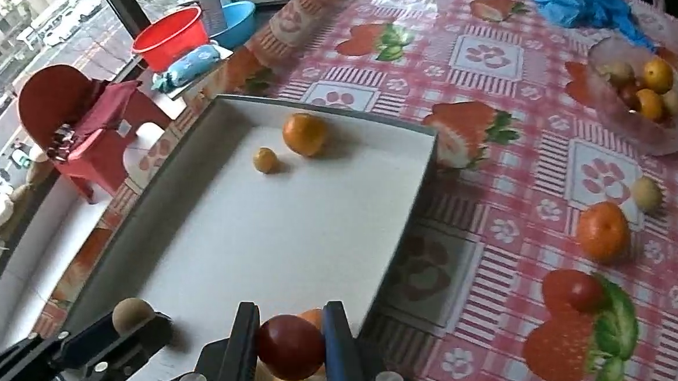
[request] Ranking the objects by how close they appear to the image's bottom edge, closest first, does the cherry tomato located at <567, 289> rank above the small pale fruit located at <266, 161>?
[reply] Yes
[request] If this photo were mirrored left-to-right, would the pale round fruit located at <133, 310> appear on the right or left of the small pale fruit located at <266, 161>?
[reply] Right
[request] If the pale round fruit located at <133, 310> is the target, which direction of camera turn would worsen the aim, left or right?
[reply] Right
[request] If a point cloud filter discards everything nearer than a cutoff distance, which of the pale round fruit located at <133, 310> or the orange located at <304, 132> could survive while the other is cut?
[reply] The orange
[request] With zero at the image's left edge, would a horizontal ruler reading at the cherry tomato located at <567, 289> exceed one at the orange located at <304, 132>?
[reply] Yes
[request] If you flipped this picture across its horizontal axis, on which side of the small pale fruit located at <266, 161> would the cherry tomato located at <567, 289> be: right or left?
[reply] Right
